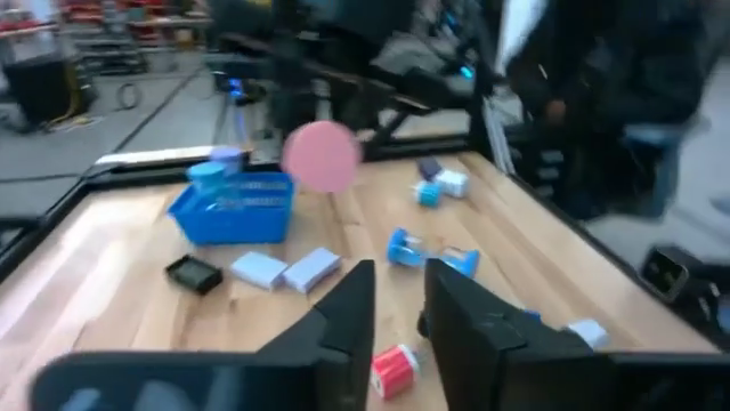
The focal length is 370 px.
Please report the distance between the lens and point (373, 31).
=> 24.1 centimetres.
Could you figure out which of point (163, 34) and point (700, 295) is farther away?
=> Point (163, 34).
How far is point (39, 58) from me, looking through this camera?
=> 341.2 centimetres.
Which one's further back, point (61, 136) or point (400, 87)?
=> Point (61, 136).
